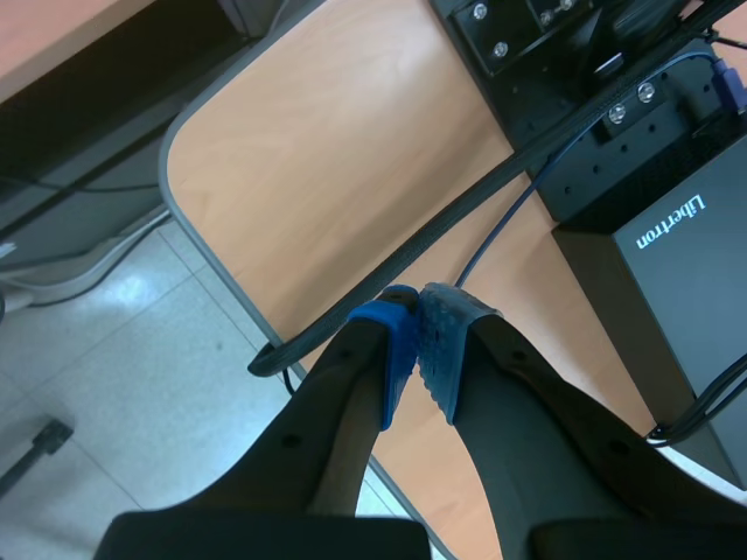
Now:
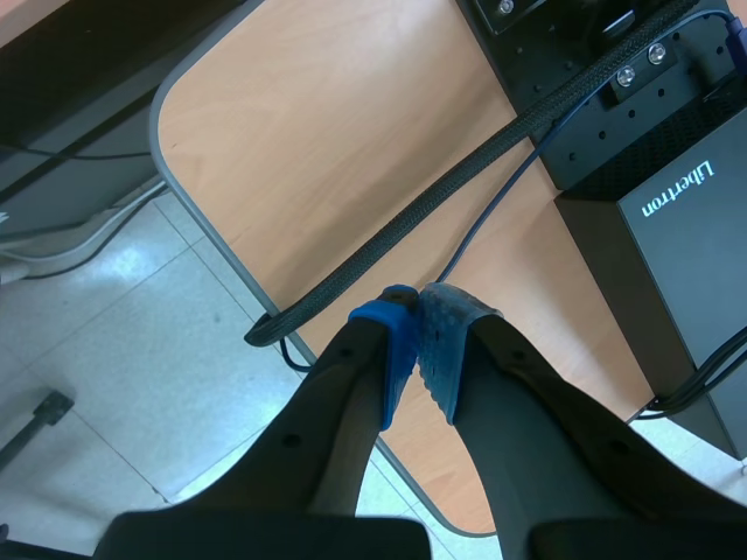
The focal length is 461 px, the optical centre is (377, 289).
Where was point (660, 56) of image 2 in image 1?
[649, 95]
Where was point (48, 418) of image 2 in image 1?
[47, 447]
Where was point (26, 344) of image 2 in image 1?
[27, 372]
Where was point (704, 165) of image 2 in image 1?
[695, 198]
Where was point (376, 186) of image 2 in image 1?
[377, 219]
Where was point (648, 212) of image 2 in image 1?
[642, 245]
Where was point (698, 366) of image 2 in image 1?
[698, 395]
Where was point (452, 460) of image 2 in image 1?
[454, 490]
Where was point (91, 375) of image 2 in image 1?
[92, 403]
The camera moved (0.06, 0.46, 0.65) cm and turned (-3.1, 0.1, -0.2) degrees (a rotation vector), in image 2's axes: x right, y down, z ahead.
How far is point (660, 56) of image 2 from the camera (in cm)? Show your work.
Same point in image 1: (649, 95)
Lens distortion: small
Without the rotation = (649, 95) rotated by (3.1, -0.1, 0.2) degrees = (655, 66)
Disparity in y = 66 - 56 = 10 px
Pixels from centre = 66 - 289 = -223 px
Depth = (focal length · move down - pixels from centre · move ahead) / disparity = (461 · 0.46 - (-223) · 0.65) / 10 = (212.06 - (-144.95)) / 10 = 357.01 / 10 = 35.7 cm
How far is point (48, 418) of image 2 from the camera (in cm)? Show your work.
Same point in image 1: (47, 447)
Lens distortion: small
Without the rotation = (47, 447) rotated by (3.1, -0.1, 0.2) degrees = (51, 419)
Disparity in x = 51 - 48 = 3 px, too small to triangulate
Estimated depth ≈ 102.1 cm
